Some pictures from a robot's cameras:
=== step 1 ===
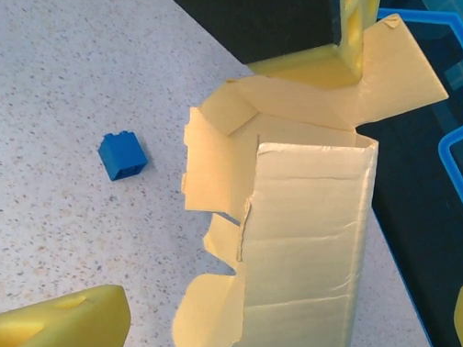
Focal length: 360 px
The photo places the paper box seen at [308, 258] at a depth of 4.4 in.
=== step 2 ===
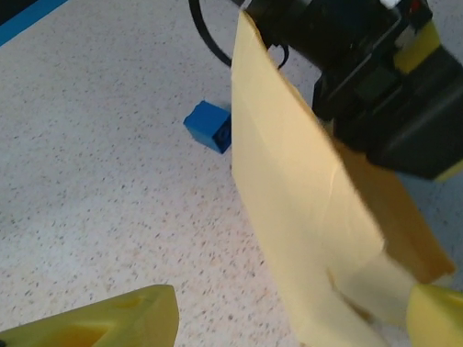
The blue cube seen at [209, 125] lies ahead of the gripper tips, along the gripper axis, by 10.1 in.
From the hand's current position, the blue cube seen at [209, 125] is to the left.
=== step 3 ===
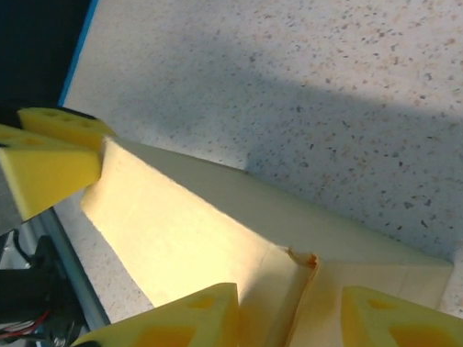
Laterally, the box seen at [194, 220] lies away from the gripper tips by 1.2 in left.
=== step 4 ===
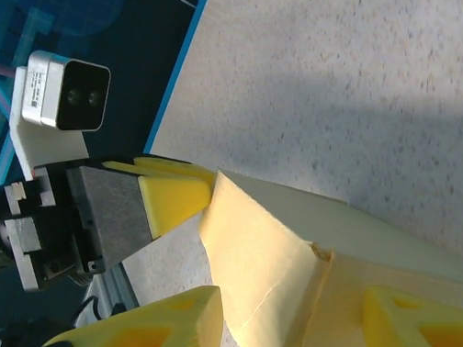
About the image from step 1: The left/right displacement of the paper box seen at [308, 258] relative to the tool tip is 0.2 in right.
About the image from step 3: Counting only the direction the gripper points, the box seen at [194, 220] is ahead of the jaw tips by 1.1 in.
